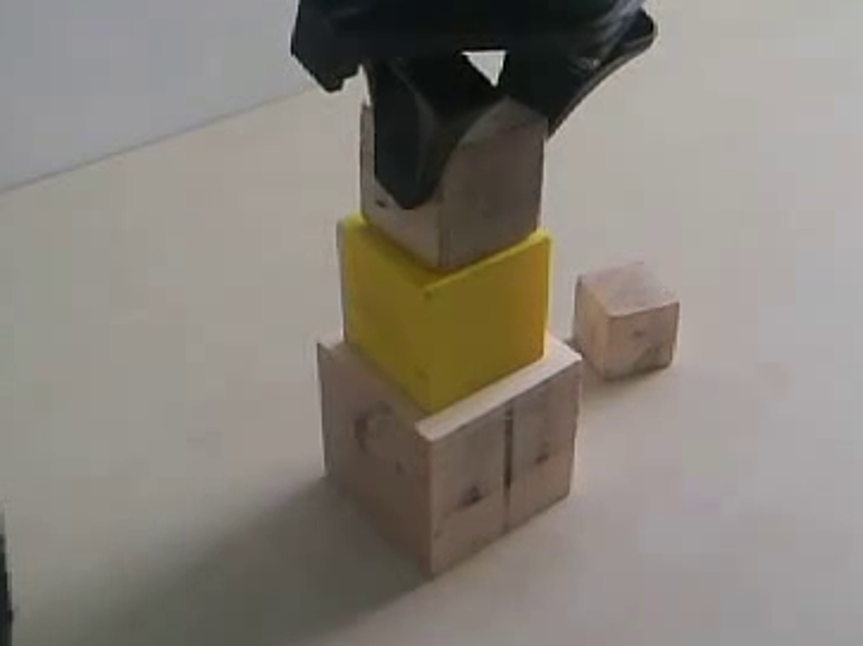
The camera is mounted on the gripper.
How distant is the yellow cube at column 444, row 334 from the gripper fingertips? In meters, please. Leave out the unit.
0.314
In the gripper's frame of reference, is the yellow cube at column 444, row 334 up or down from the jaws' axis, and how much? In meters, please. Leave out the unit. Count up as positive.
-0.102
